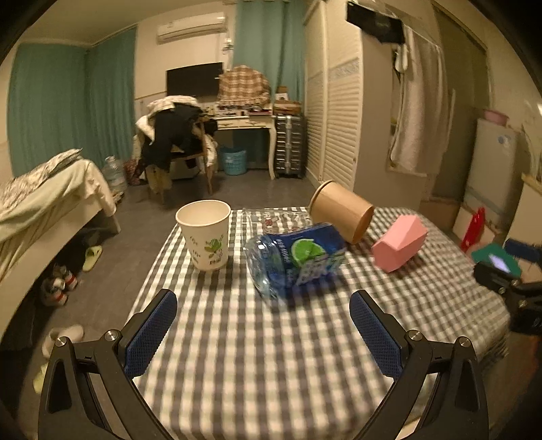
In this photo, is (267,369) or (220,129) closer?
(267,369)

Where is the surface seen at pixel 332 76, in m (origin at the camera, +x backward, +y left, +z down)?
(-1.295, -0.573, -1.283)

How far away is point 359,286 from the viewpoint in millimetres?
244

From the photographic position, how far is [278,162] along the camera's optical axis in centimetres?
216.4

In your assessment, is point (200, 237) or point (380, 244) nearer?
point (200, 237)

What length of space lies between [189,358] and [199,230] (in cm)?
14.1

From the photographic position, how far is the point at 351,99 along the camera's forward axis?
1.065 m

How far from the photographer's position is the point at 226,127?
191.0 cm

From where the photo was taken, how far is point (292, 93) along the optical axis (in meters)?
2.075

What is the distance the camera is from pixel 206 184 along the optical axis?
2.098 metres

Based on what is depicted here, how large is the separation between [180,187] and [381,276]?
2.136 metres

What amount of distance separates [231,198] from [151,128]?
90.2 cm

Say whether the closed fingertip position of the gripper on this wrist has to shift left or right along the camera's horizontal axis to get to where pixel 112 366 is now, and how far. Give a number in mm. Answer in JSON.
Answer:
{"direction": "left", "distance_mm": 51}

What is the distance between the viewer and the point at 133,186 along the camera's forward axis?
2205 mm

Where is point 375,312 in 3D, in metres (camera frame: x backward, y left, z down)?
(-0.083, -0.053, 0.038)

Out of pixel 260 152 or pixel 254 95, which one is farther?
pixel 260 152

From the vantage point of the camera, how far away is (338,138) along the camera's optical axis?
4.554 feet

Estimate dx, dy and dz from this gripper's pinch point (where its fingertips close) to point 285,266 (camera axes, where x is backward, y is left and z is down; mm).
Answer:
(-81, -23, 0)

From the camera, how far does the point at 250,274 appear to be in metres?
0.270

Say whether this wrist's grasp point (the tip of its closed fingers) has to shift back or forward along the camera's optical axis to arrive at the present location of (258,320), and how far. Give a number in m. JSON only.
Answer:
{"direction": "forward", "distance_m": 0.079}

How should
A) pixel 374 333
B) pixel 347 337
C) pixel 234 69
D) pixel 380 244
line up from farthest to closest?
pixel 234 69
pixel 380 244
pixel 347 337
pixel 374 333

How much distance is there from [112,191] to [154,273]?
91.50 inches

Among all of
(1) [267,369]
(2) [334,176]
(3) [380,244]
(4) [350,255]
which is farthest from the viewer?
(2) [334,176]

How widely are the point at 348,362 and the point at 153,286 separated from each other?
25.0 cm

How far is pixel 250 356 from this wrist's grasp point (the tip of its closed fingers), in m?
0.093

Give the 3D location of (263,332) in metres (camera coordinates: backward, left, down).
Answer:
(-0.196, 0.000, 0.102)

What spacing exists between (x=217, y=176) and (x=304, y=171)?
1.006m
